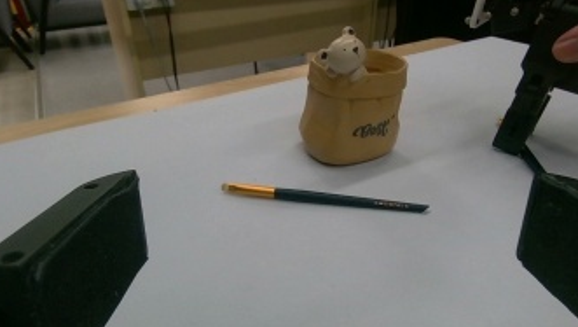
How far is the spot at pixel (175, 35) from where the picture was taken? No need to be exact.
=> The camera is 156 cm from the spot at pixel (175, 35).
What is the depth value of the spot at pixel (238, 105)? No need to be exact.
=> It's roughly 43 cm from the lens.
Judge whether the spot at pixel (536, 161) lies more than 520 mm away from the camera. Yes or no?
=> No
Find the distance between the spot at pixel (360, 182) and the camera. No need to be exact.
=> It's roughly 30 cm from the lens.
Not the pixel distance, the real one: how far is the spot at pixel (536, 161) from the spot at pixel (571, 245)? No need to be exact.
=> It comes to 28 cm.
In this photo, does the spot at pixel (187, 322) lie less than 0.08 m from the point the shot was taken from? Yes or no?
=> No
